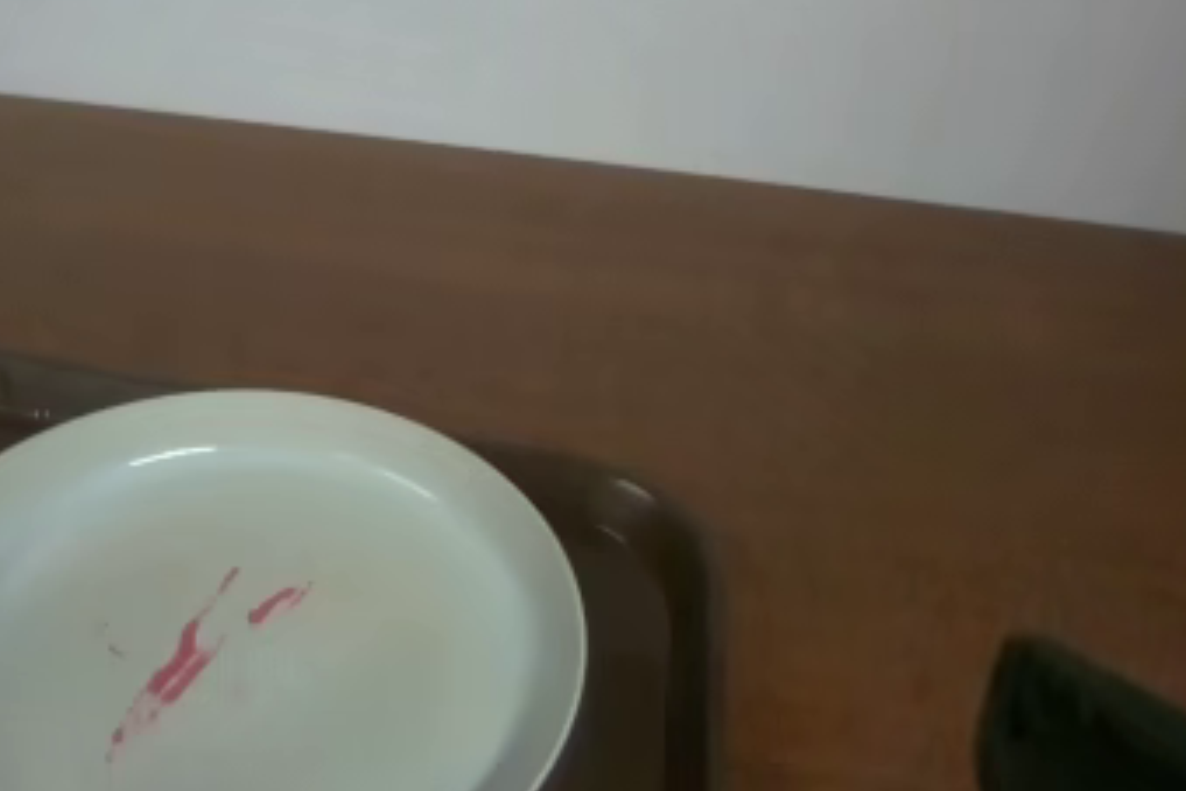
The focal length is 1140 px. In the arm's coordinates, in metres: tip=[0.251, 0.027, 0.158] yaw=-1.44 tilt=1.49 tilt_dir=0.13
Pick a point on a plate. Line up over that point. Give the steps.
Plate: at (225, 610)
Spot straight below the gripper: below the image
Offset right in the image ≈ -0.051 m
Offset up in the image ≈ 0.168 m
Image right, in the arm's axes = (cos(yaw), sin(yaw)) = (cos(-1.44), sin(-1.44)) = (0.130, -0.991)
Image up, in the arm's axes = (-sin(yaw), cos(yaw)) = (0.991, 0.130)
Move = offset right * image right + offset up * image up = -0.051 * (0.130, -0.991) + 0.168 * (0.991, 0.130) = (0.160, 0.072) m
Target = tip + move = (0.251, 0.027) + (0.160, 0.072) = (0.411, 0.099) m
Distance to move = sqrt(0.160^2 + 0.072^2) = 0.175 m
Lined up already (within 0.02 m)? 0.175 >= 0.02, so no
